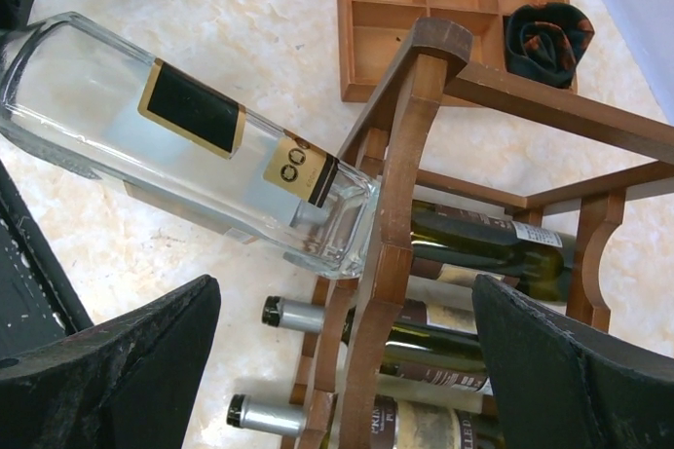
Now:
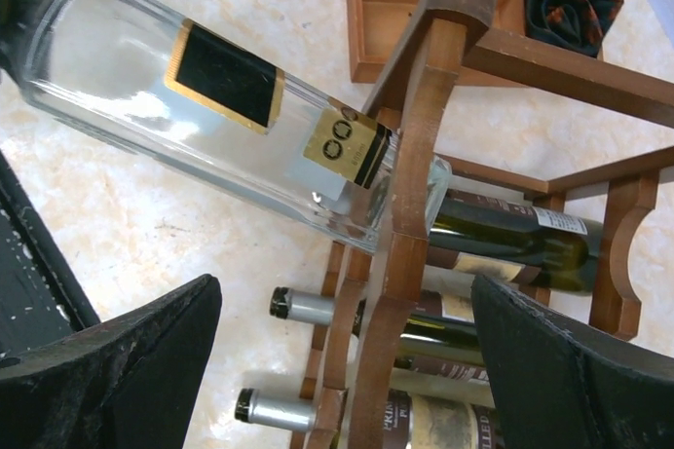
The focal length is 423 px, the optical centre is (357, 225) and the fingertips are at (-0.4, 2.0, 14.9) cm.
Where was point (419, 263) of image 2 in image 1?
[404, 272]
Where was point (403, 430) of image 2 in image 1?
[389, 433]
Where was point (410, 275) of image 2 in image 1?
[396, 283]
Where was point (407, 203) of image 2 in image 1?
[394, 217]
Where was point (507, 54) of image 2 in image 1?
[484, 84]
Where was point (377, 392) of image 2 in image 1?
[366, 388]
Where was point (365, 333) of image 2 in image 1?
[354, 339]
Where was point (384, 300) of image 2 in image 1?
[373, 305]
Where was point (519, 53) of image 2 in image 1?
[494, 84]
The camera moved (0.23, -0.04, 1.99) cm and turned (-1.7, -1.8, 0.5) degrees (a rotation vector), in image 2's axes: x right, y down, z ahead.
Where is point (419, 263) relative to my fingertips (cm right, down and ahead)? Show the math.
In image 1: (404, 272)
Lens distortion: small
Corrected for the turn = (404, 272) rotated by (1.7, 1.8, -0.5) degrees = (418, 259)
Shift in y = 259 - 263 = -4 px, too small to triangulate
Estimated depth ≈ 17.0 cm
Right of the camera = (x - centre x) · depth / focal length = (419 - 357) · 17.0 / 423 = 2.5 cm
Down from the camera = (y - centre y) · depth / focal length = (263 - 225) · 17.0 / 423 = 1.5 cm
From the fingertips = (right, down, depth) - fingertips = (2.5, 1.5, 17.0) - (-0.4, 2.0, 14.9) = (2.9, -0.5, 2.1) cm
Would closing now pinch that exact spot? no
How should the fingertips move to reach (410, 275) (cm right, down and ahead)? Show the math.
In image 1: (396, 283)
Lens distortion: small
Corrected for the turn = (396, 283) rotated by (1.7, 1.8, -0.5) degrees = (410, 270)
Shift in y = 270 - 275 = -5 px, too small to triangulate
Estimated depth ≈ 17.0 cm
Right of the camera = (x - centre x) · depth / focal length = (410 - 357) · 17.0 / 423 = 2.1 cm
Down from the camera = (y - centre y) · depth / focal length = (275 - 225) · 17.0 / 423 = 2.0 cm
From the fingertips = (right, down, depth) - fingertips = (2.1, 2.0, 17.0) - (-0.4, 2.0, 14.9) = (2.5, 0.0, 2.1) cm
Would closing now pinch that exact spot? maybe
